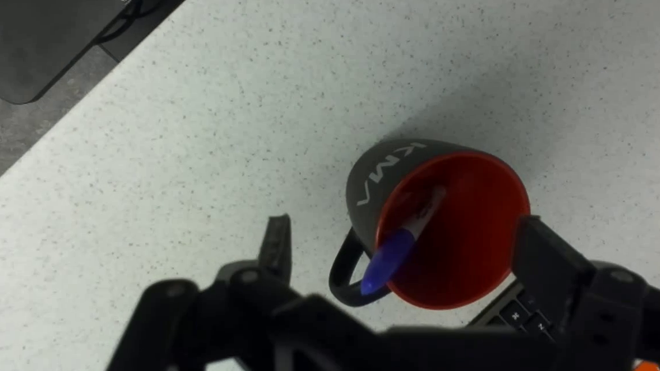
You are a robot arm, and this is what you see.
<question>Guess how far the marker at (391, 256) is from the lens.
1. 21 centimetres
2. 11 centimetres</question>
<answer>1</answer>
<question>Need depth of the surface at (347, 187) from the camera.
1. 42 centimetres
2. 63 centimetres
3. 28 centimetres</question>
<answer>3</answer>
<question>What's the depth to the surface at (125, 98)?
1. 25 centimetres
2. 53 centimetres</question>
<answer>1</answer>
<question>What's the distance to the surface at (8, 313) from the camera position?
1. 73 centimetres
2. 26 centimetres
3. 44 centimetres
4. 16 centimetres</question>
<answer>2</answer>
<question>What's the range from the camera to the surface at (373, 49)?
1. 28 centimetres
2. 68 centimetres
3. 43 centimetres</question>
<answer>1</answer>
